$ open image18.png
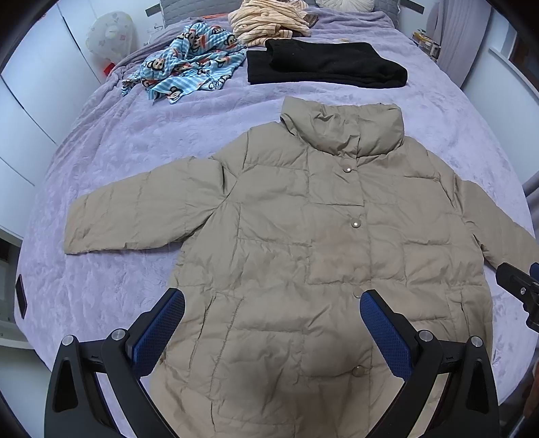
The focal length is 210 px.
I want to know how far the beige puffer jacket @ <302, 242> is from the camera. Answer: Approx. 287 mm.
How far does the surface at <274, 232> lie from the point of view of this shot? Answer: Approx. 296 mm.
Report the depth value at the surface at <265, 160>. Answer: Approx. 340 mm.
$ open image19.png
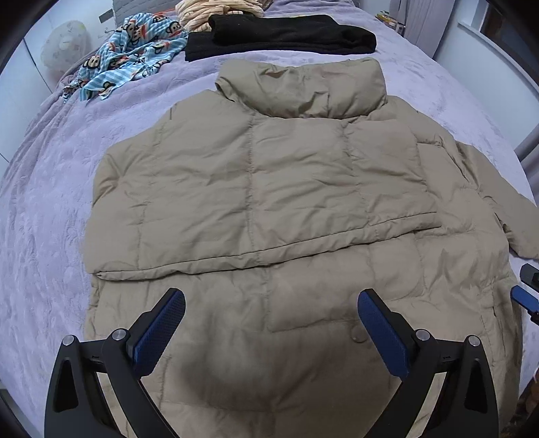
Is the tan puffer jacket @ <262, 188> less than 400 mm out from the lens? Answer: Yep.
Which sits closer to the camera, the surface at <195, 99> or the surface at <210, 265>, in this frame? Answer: The surface at <210, 265>.
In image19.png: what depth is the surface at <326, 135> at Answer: Approx. 200 mm.
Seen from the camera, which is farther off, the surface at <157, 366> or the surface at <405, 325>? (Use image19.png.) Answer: The surface at <157, 366>.
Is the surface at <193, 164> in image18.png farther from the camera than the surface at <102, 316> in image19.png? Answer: Yep.
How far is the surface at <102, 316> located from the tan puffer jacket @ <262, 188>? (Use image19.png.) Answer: Approx. 205 mm.
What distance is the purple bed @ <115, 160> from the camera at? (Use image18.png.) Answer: Approx. 433 mm.
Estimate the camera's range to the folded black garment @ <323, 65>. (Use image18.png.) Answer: Approx. 479 mm.
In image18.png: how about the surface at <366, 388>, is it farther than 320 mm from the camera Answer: Nope.
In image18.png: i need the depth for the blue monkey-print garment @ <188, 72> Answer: Approx. 532 mm.
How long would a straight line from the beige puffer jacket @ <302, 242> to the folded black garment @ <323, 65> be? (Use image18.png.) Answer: Approx. 530 mm.
